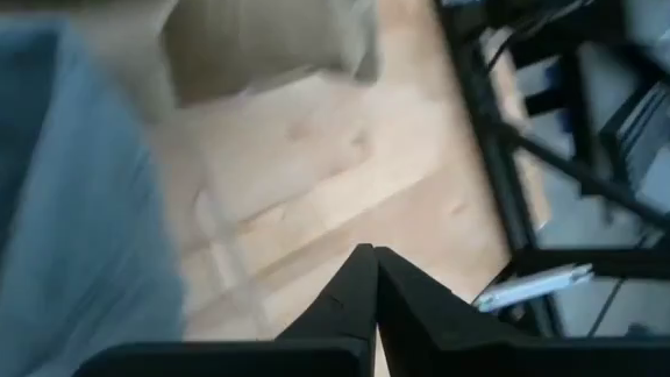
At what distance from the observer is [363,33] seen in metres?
0.168

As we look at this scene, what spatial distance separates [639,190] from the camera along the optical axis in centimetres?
75.5

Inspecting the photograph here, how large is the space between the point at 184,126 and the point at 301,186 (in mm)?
119

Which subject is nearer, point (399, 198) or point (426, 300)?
point (426, 300)

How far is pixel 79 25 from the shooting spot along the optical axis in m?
0.130

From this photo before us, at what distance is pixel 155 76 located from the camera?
0.473 feet

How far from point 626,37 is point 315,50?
774mm

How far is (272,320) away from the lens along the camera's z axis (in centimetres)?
32.9

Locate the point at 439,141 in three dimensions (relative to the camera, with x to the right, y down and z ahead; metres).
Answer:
(0.140, -0.064, 0.510)

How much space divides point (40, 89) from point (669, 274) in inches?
23.22

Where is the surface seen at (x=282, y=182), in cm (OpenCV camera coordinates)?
(-4.9, -0.6, 35.2)

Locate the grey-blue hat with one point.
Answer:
(51, 222)

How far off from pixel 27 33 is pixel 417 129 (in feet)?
1.407

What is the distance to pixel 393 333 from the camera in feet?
0.263

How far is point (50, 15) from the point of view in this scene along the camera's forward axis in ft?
0.422

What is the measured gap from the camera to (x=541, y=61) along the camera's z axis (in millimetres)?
771

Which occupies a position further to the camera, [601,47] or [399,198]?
[601,47]

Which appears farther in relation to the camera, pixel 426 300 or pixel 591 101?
pixel 591 101
